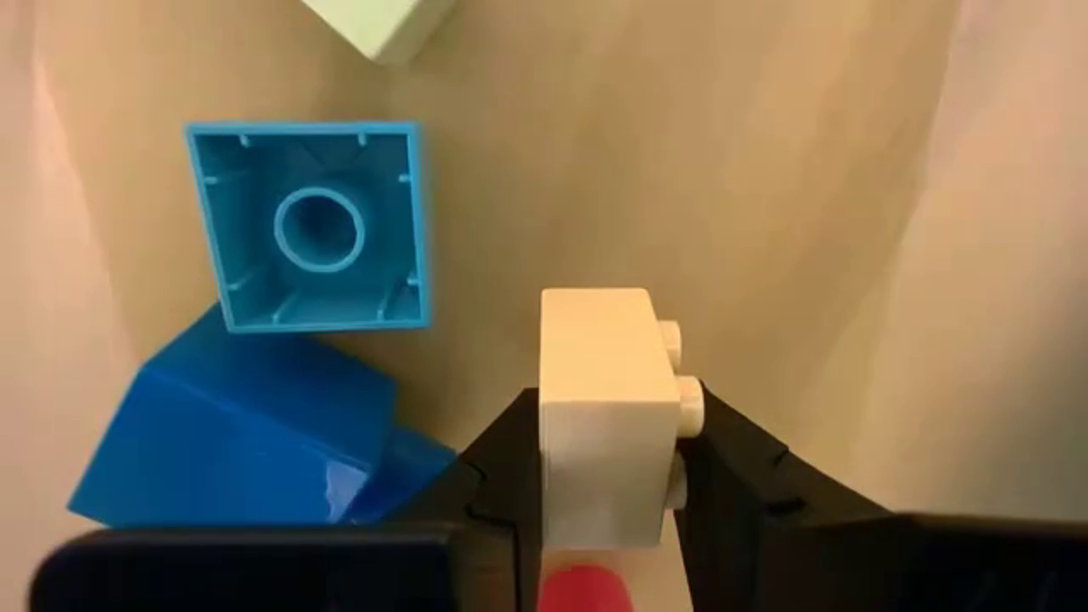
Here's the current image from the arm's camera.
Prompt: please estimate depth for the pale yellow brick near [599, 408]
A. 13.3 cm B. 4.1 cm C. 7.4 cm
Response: C. 7.4 cm

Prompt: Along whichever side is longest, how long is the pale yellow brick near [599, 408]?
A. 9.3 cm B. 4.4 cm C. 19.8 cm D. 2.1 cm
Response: B. 4.4 cm

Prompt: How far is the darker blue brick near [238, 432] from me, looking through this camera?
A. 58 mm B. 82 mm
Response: B. 82 mm

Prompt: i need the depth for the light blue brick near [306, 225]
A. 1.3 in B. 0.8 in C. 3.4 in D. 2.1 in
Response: C. 3.4 in

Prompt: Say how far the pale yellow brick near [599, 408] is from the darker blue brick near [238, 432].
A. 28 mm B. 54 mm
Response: B. 54 mm

